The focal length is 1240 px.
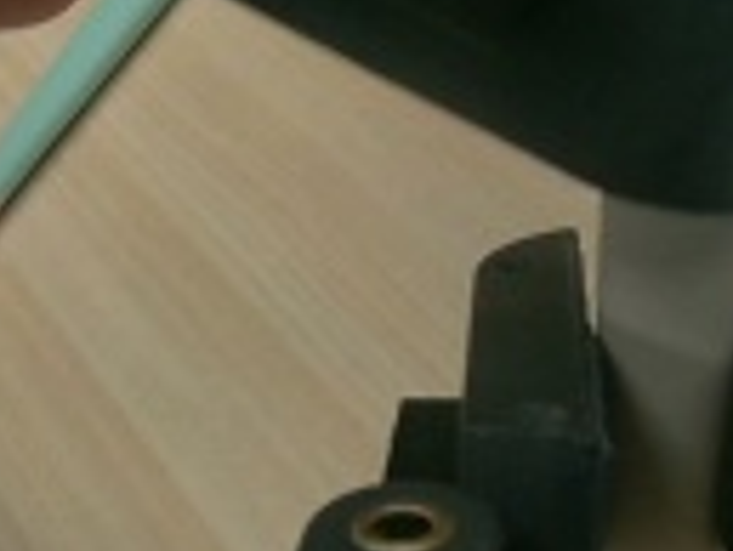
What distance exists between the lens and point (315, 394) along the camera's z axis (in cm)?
20.2

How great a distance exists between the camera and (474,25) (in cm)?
6.8

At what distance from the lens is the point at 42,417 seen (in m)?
0.213

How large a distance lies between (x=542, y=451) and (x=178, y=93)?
7.98 inches

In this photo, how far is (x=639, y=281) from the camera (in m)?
0.081

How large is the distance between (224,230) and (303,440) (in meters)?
0.051

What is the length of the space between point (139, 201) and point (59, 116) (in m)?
0.030

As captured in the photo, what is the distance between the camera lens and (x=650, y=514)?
8.7 centimetres

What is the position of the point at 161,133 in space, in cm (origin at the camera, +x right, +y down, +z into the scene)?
(-4.0, -2.8, 25.5)

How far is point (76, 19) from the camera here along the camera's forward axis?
11.32 inches

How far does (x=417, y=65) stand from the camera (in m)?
0.072

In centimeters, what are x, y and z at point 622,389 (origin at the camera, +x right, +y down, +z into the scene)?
(1.8, 0.8, 8.6)

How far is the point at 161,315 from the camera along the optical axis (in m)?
0.222

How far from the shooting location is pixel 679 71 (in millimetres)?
67

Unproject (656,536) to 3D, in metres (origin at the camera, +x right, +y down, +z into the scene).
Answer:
(0.021, 0.019, 0.088)
